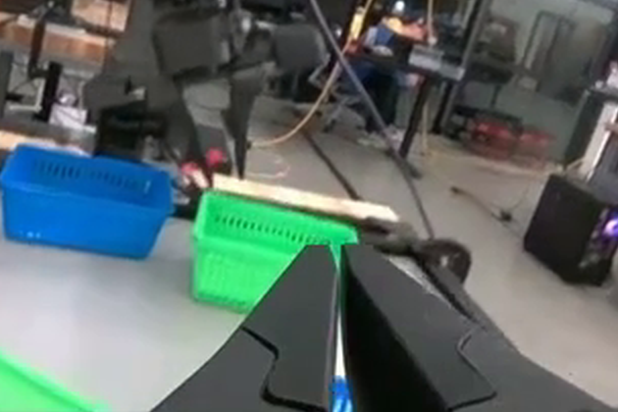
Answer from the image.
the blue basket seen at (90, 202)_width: 156 millimeters
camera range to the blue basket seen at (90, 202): 625 millimeters
